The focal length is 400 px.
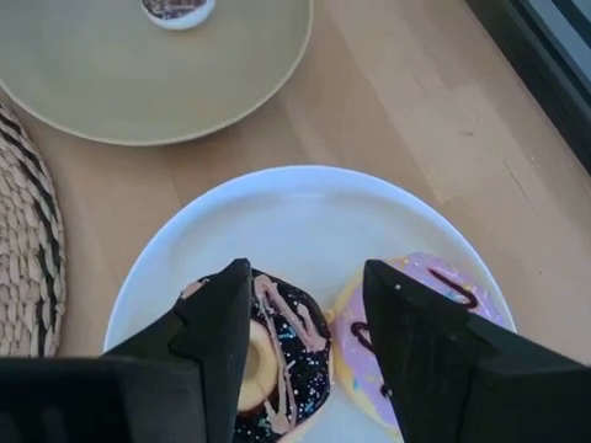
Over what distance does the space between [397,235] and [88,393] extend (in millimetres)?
204

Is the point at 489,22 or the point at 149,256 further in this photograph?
the point at 489,22

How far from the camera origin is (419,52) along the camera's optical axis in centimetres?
27.5

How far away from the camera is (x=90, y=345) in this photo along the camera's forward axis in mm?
193

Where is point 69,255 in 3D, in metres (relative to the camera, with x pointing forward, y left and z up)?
(0.205, 0.121, -0.018)

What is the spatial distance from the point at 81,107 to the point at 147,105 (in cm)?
3.7

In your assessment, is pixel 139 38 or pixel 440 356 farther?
pixel 139 38

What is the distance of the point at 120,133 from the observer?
217 millimetres

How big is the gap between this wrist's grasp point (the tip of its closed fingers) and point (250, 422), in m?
0.089

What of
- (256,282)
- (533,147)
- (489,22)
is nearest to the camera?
(256,282)

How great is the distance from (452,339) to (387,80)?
9.06 inches

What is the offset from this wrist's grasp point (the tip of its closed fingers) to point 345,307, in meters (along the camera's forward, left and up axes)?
(0.080, -0.021, -0.022)

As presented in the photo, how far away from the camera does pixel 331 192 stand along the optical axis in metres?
0.222

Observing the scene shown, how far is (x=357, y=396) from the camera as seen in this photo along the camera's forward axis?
0.181m

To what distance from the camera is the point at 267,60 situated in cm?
24.8

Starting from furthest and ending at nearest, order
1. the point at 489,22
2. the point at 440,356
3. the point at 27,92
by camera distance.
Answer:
the point at 489,22
the point at 27,92
the point at 440,356

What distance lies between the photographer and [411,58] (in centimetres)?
27.3

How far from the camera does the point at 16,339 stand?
185 millimetres

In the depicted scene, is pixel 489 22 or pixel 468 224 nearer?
pixel 468 224

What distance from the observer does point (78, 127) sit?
0.211m

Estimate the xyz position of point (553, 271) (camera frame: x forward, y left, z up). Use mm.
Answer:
(239, -146, -28)

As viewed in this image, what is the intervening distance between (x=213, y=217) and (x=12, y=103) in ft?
0.480

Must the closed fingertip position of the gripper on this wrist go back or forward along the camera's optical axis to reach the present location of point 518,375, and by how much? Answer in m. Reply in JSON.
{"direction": "back", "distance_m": 0.058}

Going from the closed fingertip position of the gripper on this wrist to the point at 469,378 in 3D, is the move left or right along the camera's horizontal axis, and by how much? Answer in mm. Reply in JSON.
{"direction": "right", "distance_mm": 24}

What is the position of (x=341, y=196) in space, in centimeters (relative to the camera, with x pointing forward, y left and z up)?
(22.3, -2.5, 1.4)

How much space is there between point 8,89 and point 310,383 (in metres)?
0.218

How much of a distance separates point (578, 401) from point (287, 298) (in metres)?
0.142
